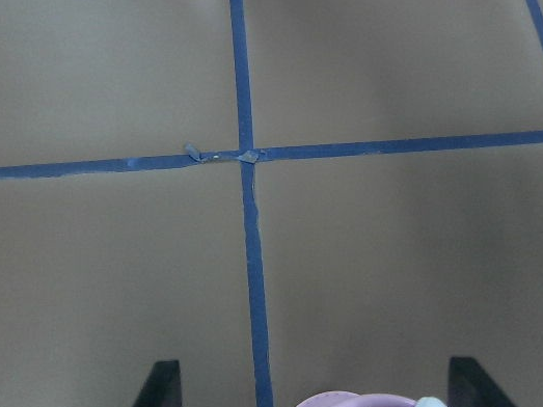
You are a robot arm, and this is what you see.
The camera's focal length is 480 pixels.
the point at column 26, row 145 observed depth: 331 millimetres
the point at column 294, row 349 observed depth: 297 millimetres
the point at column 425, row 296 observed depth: 311 millimetres
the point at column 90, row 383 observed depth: 286 millimetres
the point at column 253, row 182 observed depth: 330 millimetres
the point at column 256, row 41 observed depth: 365 millimetres
